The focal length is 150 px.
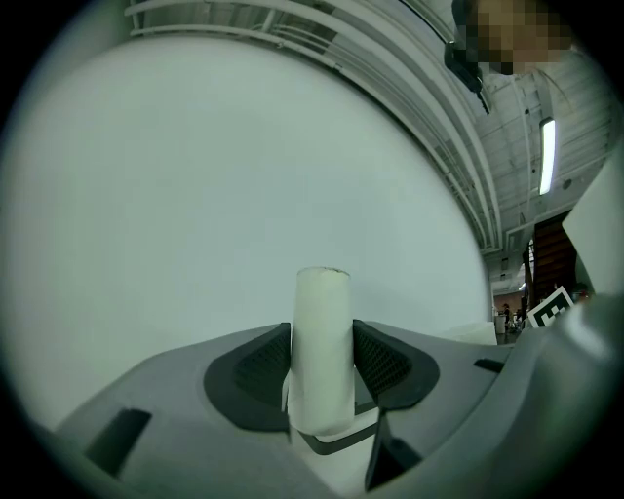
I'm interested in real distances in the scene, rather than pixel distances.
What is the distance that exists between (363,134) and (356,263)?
1.842 feet

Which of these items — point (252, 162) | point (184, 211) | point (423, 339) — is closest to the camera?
point (423, 339)

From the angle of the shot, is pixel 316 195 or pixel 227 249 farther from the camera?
pixel 316 195

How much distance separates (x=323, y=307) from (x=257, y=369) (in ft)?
0.195

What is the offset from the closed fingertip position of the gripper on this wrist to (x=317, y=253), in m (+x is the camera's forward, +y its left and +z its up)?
(0.148, 0.003, 0.044)

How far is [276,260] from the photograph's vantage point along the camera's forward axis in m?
0.221

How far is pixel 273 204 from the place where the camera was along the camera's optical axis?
0.812 feet

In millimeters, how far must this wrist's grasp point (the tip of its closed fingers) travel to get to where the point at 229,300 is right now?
140

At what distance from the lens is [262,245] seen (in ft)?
0.721

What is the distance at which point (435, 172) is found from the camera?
1.017 meters

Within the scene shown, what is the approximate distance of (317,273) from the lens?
0.112 metres

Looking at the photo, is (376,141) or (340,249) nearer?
(340,249)

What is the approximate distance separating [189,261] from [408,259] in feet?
1.681

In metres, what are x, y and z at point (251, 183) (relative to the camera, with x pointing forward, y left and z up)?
(0.238, 0.113, 0.117)

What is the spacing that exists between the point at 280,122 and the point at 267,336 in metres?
0.453

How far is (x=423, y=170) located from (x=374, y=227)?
89.7 centimetres

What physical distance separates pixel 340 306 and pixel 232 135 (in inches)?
14.50

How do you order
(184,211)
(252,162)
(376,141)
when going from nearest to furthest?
(184,211) → (252,162) → (376,141)

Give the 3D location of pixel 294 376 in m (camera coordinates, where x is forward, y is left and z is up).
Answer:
(0.093, 0.015, -0.100)

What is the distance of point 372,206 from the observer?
0.378 m

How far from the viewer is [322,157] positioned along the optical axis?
33.9cm

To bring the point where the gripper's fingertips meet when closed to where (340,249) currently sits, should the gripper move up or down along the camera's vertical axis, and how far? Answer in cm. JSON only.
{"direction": "up", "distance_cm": 5.3}

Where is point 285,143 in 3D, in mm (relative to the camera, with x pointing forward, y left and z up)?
(297, 68, 245)

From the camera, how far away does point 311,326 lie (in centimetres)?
10.0

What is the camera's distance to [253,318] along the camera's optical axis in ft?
0.598

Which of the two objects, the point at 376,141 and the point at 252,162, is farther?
the point at 376,141

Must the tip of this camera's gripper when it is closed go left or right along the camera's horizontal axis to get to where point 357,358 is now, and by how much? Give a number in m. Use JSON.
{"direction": "right", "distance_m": 0.026}
